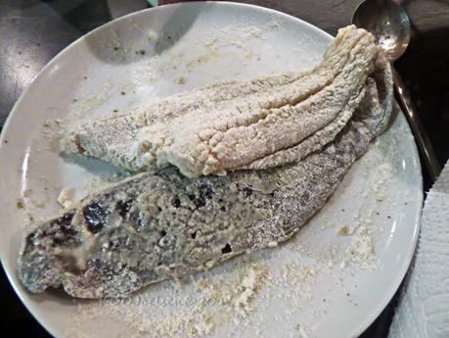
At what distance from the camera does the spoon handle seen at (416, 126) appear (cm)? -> around 52.7 cm
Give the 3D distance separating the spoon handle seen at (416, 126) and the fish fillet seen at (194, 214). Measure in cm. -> around 17.3 cm
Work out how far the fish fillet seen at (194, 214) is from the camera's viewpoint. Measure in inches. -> around 18.0 in
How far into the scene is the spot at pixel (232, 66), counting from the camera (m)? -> around 0.542 m
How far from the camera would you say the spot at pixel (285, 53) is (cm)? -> around 54.8 cm
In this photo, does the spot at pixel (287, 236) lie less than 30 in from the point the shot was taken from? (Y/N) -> Y
